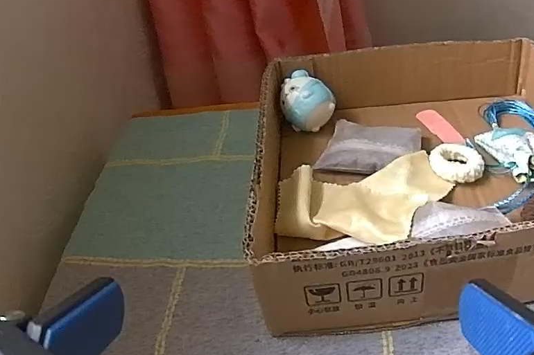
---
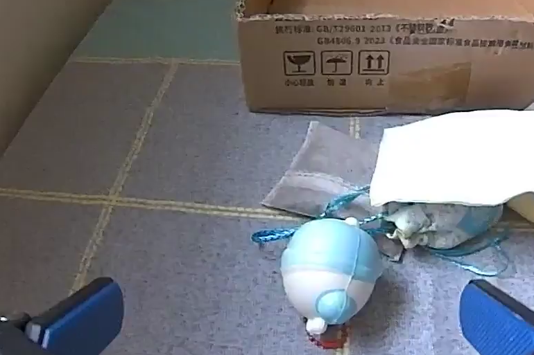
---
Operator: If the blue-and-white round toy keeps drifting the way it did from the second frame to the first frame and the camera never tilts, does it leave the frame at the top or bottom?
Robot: top
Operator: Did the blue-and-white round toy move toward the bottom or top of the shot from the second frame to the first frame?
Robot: top
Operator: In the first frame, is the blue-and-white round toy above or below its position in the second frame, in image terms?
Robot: above
